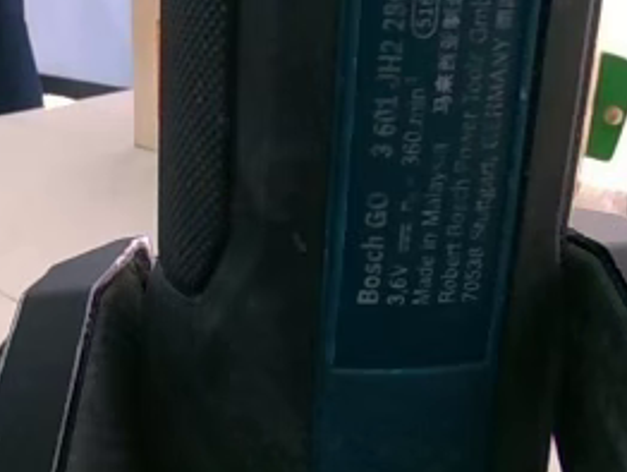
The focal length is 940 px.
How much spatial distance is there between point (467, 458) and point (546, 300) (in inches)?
0.58

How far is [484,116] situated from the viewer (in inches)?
2.73

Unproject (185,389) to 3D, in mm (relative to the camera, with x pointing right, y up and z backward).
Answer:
(-11, -13, -79)

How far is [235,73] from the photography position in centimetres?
6.8

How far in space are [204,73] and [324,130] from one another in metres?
0.010

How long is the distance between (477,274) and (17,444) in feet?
0.119

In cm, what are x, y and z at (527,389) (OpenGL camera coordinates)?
(1.8, -1.3, -8.1)

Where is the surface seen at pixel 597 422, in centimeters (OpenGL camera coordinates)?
(2.2, -1.5, -7.7)

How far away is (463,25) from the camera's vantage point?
0.220ft

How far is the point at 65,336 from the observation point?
7.5 centimetres

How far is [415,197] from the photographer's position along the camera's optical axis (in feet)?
0.229

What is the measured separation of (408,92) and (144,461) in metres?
0.042

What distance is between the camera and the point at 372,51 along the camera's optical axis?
6.6 cm

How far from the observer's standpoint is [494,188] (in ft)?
0.235

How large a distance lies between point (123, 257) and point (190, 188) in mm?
18

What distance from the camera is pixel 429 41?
0.067 meters

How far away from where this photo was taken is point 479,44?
0.222 feet

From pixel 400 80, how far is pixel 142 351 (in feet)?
0.118
